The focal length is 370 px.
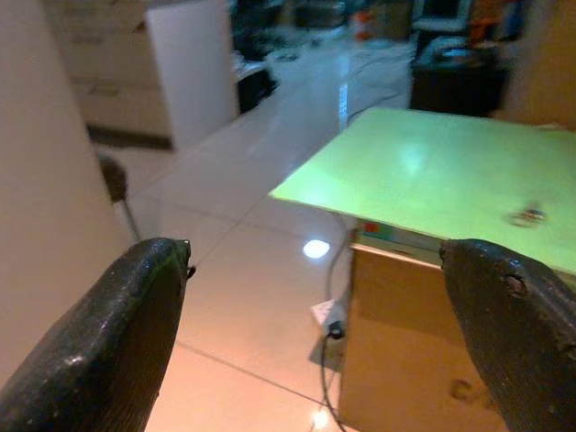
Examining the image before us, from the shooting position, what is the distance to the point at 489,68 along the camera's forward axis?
1009mm

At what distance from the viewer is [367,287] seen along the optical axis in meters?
0.526

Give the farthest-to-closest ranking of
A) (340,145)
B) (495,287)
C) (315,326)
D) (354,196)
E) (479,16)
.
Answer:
(479,16) → (315,326) → (340,145) → (354,196) → (495,287)

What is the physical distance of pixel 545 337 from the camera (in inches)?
2.49

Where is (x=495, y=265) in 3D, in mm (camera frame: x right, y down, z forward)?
(43, 10, 77)

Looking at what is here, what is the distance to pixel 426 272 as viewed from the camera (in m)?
0.470

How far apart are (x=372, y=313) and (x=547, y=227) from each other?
0.820ft

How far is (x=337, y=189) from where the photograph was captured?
49.3 cm

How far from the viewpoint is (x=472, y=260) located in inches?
3.38

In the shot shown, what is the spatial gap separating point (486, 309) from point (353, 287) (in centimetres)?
47.1

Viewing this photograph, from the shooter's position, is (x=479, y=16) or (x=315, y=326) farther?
(x=479, y=16)

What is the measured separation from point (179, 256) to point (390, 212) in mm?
378

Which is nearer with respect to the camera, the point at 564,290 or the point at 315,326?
the point at 564,290

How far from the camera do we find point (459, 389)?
0.562 m

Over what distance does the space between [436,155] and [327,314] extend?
1.832 ft

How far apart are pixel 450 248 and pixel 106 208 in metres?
0.878

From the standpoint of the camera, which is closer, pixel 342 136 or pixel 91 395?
pixel 91 395

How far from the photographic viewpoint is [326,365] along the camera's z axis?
89.1 cm

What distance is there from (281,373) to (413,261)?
55.1 cm

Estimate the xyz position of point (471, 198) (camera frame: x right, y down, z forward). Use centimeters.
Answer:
(23.2, -2.2, 46.8)

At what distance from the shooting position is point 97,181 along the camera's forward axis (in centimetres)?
81.9

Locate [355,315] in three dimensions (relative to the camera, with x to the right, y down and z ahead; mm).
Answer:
(103, 151, 568)

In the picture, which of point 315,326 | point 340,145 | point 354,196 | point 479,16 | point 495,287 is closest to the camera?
point 495,287
